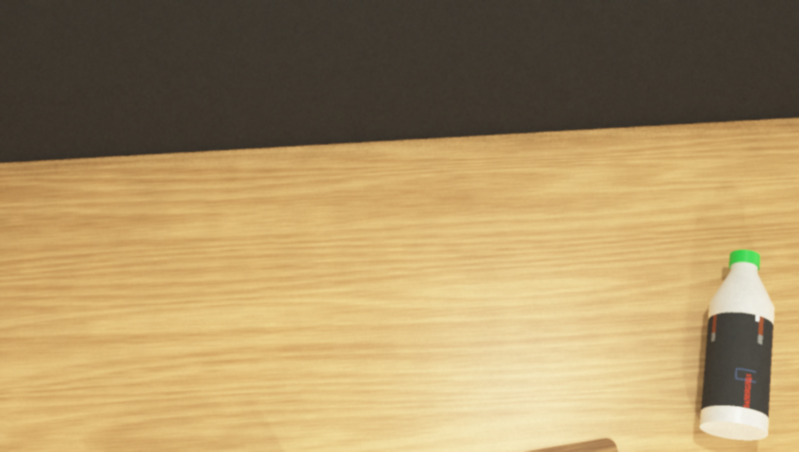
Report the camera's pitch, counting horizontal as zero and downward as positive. roughly 67°
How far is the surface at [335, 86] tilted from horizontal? roughly 90°
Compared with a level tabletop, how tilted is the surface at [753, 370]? roughly 12°
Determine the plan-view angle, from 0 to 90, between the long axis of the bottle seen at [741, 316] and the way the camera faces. roughly 10°
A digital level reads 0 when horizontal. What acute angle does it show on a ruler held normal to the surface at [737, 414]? roughly 78°
